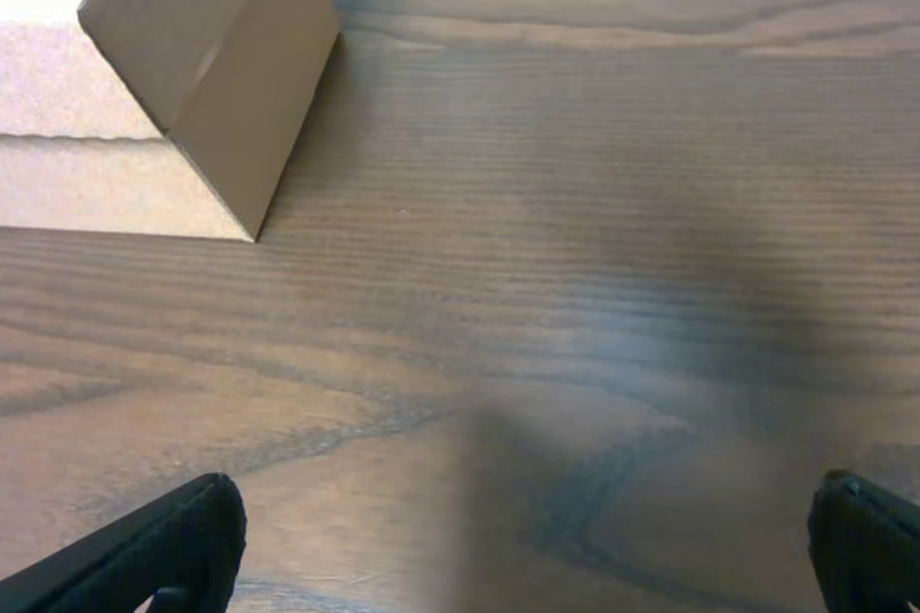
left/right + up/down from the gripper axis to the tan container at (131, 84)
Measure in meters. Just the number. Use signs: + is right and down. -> -0.110, -0.060
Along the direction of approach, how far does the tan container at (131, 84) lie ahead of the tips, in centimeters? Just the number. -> 10.1
